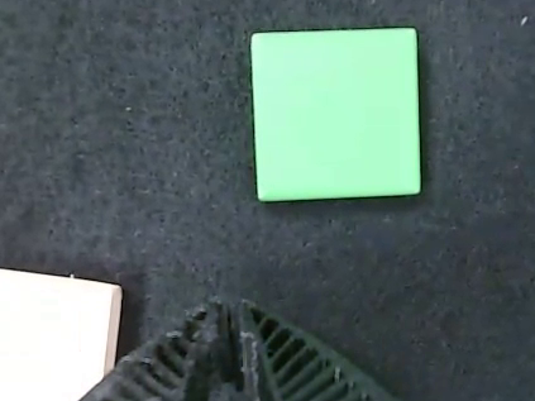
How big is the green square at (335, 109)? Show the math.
Real size ~ 3.6 cm
Opposite edges: (333, 30), (339, 197)
Size in the image = sqrt((339 - 333)**2 + (197 - 30)**2) = 167 px
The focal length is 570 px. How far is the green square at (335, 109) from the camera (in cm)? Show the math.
Distance from the camera = focal length * real size / size in the image = 570 * 3.6 / 167 = 12.3 cm
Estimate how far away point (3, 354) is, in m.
0.134
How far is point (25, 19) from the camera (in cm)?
13.2
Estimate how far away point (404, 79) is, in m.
0.125
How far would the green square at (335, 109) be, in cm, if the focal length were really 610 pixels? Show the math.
Distance from the camera = focal length * real size / size in the image = 610 * 3.6 / 167 = 13.1 cm
